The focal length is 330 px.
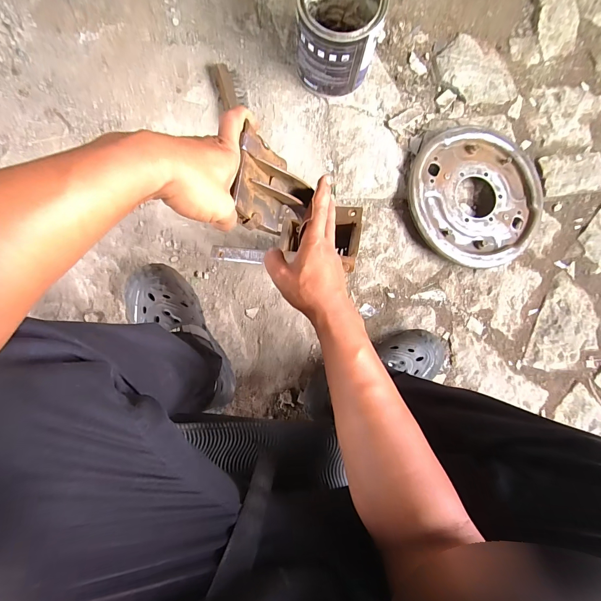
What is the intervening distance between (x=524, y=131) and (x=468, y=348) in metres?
0.522

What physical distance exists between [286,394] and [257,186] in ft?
1.414

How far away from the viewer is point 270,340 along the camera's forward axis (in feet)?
2.115

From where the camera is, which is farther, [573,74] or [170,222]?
[573,74]

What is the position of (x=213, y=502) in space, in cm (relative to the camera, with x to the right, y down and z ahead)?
(-7.3, 17.0, 28.0)

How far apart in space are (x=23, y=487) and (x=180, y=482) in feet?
0.355

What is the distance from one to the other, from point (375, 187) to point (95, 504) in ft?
2.191

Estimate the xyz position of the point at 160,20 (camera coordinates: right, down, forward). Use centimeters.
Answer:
(-26.9, -54.0, 64.2)

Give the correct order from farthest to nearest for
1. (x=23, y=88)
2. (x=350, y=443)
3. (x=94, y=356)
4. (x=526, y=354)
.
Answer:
1. (x=526, y=354)
2. (x=23, y=88)
3. (x=350, y=443)
4. (x=94, y=356)

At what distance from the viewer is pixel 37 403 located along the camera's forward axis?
0.189 m

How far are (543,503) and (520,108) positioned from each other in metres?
0.847

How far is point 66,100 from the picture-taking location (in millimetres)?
611

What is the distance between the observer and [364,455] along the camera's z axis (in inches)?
11.91

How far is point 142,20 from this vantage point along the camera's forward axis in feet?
2.072

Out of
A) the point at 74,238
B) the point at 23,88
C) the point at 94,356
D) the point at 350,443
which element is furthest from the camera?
the point at 23,88

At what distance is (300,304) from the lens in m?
0.348

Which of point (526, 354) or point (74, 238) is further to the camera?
point (526, 354)

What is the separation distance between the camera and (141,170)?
0.717 feet

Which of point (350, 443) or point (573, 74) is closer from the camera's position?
point (350, 443)

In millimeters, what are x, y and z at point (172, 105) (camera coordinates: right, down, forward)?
(-249, -380, 647)

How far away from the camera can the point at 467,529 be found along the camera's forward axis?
26.7 centimetres

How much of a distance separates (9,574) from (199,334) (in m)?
0.372

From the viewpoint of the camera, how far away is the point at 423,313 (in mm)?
698
